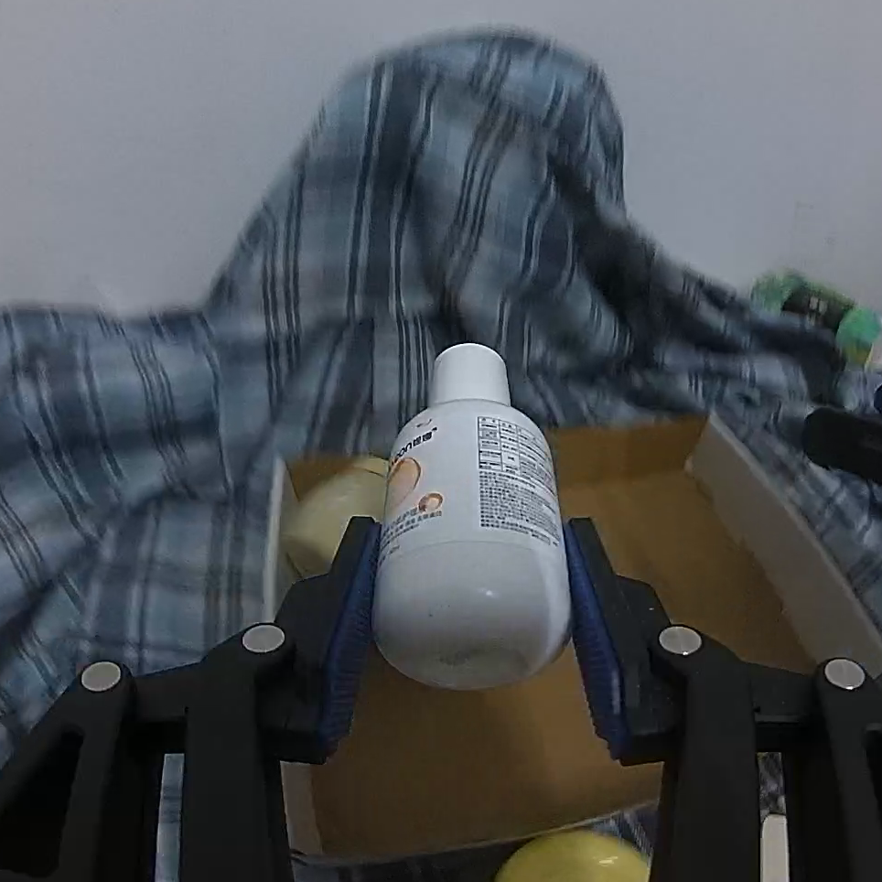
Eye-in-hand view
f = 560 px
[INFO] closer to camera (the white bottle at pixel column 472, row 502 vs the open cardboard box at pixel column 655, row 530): white bottle
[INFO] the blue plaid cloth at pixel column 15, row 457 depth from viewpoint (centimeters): 22.0
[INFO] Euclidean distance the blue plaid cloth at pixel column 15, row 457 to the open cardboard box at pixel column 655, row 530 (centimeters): 34.5
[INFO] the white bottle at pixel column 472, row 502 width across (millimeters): 36
